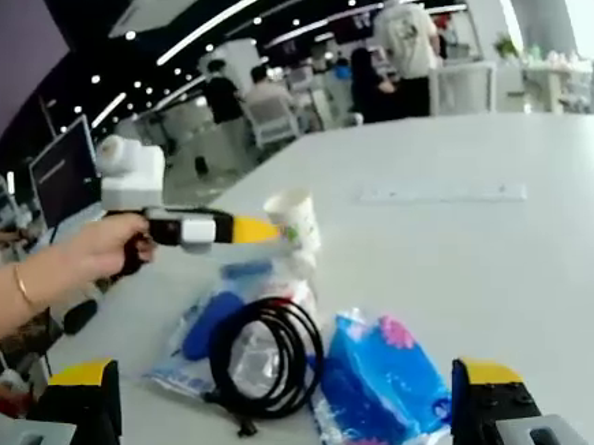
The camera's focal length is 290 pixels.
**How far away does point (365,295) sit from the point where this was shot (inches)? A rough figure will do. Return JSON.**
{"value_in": 12}

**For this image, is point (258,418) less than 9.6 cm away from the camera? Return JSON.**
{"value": false}

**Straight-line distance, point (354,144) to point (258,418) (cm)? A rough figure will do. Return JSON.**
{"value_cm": 78}

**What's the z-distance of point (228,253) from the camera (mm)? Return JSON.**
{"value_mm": 497}

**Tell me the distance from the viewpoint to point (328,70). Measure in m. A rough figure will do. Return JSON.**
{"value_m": 3.47}

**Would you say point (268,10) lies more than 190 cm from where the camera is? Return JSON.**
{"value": true}

